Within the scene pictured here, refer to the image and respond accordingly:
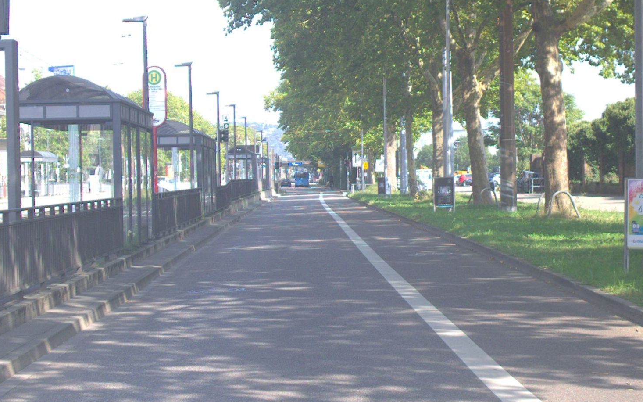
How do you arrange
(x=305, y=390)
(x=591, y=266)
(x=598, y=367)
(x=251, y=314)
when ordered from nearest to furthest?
(x=305, y=390)
(x=598, y=367)
(x=251, y=314)
(x=591, y=266)

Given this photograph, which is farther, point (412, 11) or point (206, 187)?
point (412, 11)

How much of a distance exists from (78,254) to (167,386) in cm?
822

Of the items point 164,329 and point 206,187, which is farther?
point 206,187

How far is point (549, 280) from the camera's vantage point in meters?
19.4

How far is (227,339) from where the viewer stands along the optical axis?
14.1 meters

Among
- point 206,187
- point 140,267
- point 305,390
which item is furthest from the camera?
point 206,187

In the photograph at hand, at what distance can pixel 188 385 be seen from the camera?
36.1ft

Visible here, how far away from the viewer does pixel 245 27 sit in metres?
37.6

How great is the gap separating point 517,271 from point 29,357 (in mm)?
10396

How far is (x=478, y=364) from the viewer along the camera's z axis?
11711 mm

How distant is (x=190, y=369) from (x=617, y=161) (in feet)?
215

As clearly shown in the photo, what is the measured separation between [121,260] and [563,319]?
893 cm

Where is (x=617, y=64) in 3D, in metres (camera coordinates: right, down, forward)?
(12.79, -5.87, 65.02)

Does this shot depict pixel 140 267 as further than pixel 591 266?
Yes

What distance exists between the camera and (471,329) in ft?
46.9

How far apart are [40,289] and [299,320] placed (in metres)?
3.06

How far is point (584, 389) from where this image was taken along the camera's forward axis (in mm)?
10295

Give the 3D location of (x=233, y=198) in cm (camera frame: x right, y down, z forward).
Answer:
(-320, -11, 5469)

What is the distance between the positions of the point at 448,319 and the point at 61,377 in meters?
4.91

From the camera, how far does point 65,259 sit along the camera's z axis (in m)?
18.0

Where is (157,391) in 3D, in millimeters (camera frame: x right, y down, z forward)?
(-1166, 1346, 10677)

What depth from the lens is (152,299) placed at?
19.1 m
